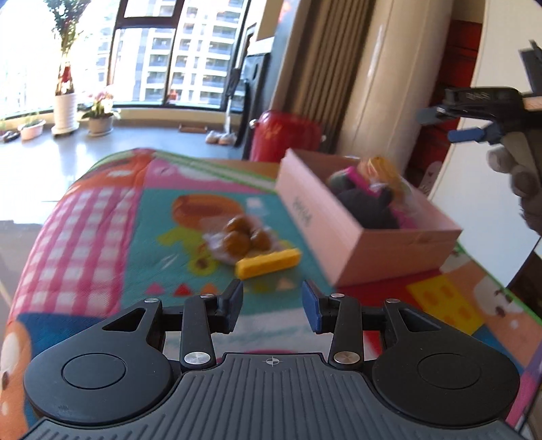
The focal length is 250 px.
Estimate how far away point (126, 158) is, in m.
0.360
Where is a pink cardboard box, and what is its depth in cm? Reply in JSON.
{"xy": [351, 254], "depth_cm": 21.1}
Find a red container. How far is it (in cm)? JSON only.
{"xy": [279, 132], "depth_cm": 87.3}
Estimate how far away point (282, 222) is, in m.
0.308
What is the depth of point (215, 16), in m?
1.911
